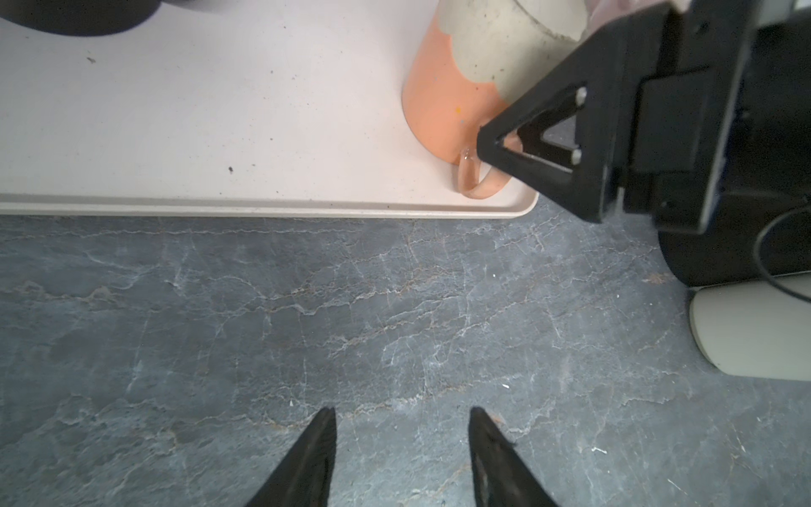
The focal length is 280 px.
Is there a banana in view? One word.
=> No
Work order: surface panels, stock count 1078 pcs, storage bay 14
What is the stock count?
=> 1078 pcs
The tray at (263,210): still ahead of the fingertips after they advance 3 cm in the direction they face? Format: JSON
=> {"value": true}
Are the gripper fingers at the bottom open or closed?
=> The gripper fingers at the bottom are open.
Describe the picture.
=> A gripper is open above a grey, marbled surface, with an orange and cream mug on a white tray and a black robotic part at the upper right.
